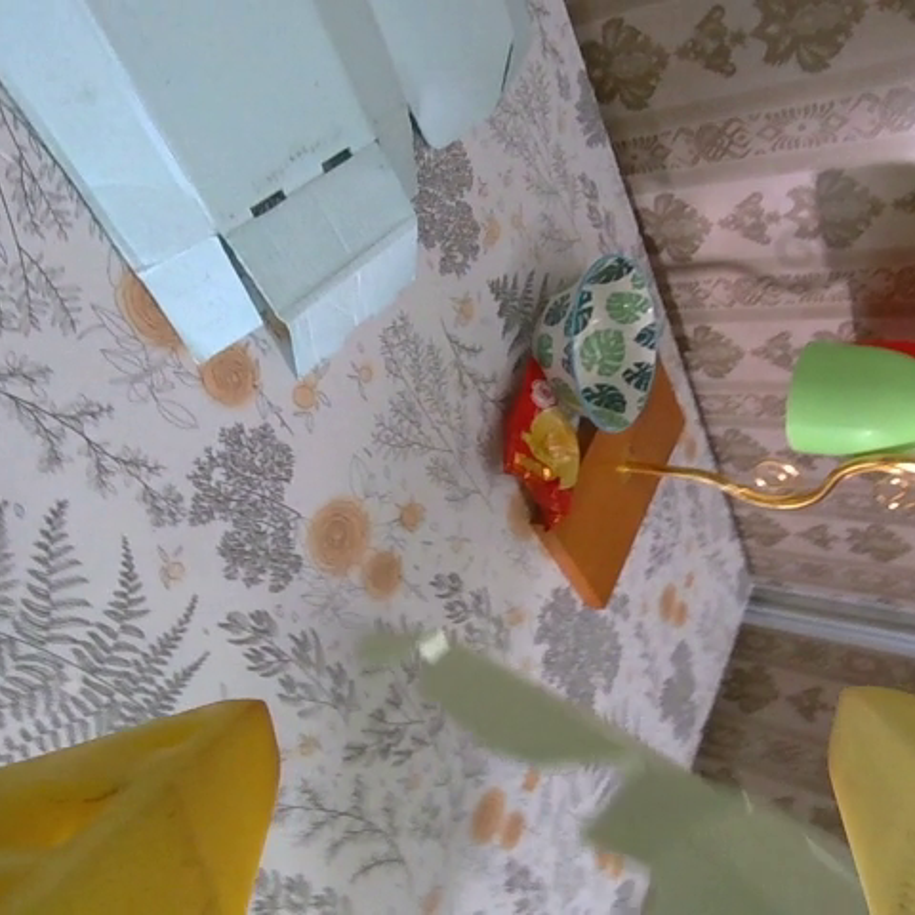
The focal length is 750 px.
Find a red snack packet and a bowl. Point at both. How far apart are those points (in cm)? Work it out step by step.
Red snack packet: pixel (540, 437), depth ~ 51.6 cm
Bowl: pixel (599, 328), depth ~ 56.7 cm
Gap across the image ~ 9.5 cm
Depth gap = 56.7 - 51.6 = 5.1 cm
Straight-line distance = sqrt(gap across the image**2 + depth gap**2) = sqrt(9.5**2 + 5.1**2) = 10.8 cm
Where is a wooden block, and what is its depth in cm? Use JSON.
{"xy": [591, 542], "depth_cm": 58.8}
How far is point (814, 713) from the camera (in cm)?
90.0
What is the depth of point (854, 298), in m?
0.625
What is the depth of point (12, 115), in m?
0.260
